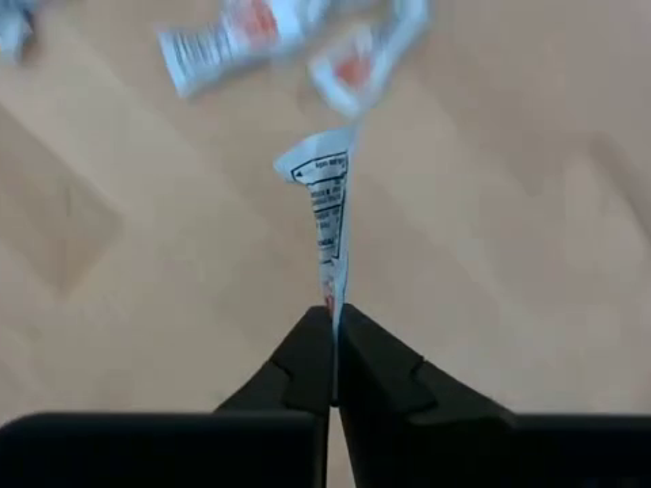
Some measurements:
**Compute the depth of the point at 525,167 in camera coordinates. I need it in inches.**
8.5 inches

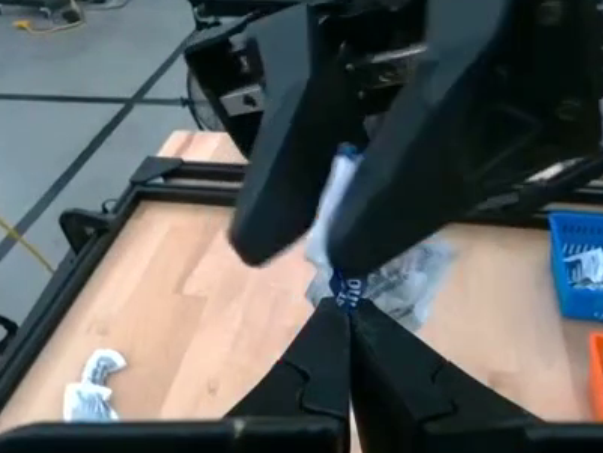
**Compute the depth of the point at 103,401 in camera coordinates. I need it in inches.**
17.9 inches

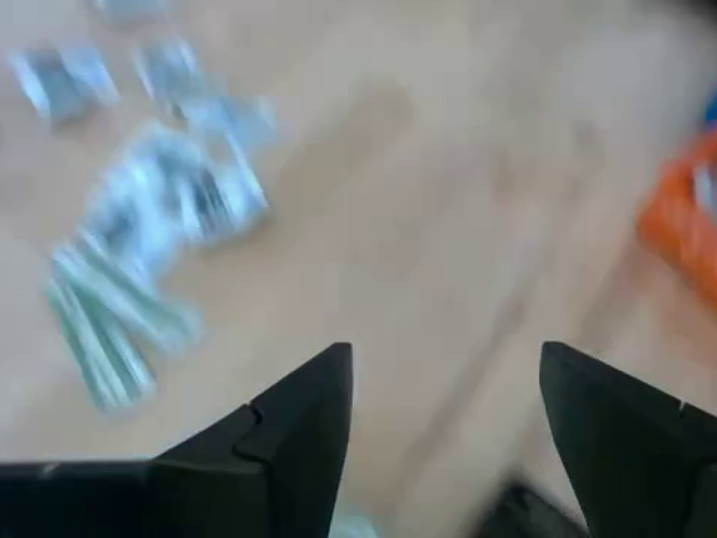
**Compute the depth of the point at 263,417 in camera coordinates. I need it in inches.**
2.8 inches

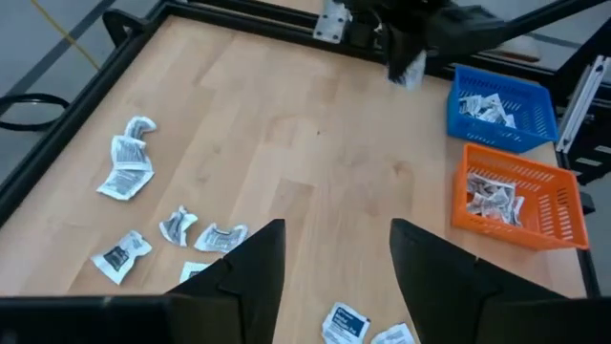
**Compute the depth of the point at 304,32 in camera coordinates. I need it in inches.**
22.4 inches

